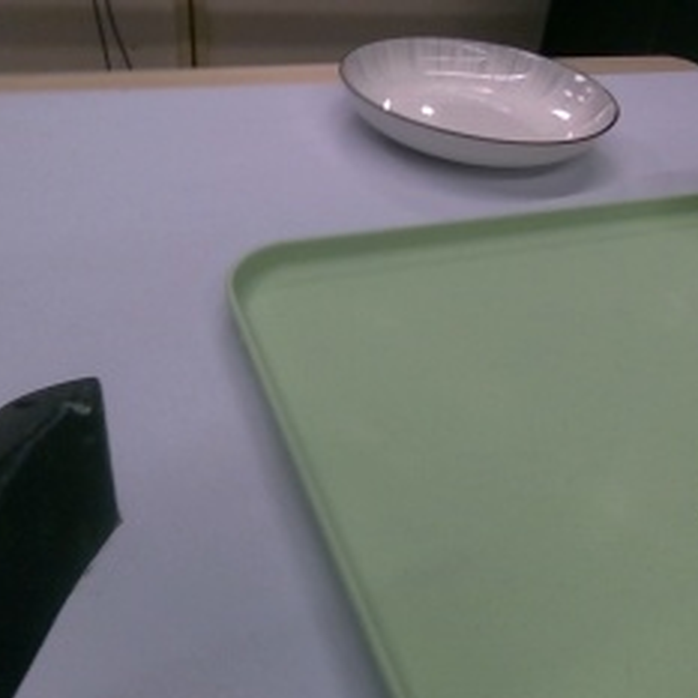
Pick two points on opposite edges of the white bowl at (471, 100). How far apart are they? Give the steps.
Actual size ≈ 17.2 cm
Edges: (343, 76), (608, 129)
Size in pixels = √((608 − 343)² + (129 − 76)²) = 270 px
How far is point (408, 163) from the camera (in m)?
0.39
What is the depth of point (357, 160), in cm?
39.0
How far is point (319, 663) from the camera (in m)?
0.17
